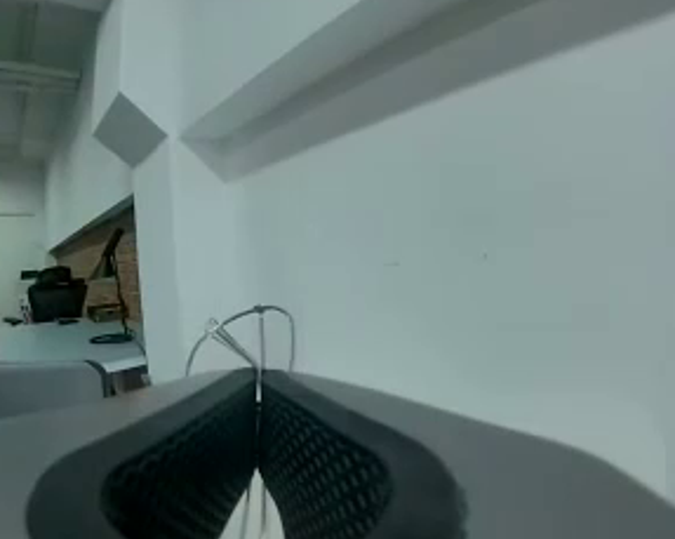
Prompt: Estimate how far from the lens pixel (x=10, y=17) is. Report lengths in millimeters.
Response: 1700 millimeters.

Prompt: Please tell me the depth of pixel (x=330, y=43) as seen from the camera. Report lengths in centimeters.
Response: 60.0 centimeters.

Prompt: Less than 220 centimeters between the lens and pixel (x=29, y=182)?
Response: No.

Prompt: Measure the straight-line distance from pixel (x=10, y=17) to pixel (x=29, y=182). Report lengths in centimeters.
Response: 384.7 centimeters.

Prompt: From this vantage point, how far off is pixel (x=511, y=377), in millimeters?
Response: 592 millimeters.

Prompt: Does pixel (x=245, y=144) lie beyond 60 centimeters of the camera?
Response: Yes.

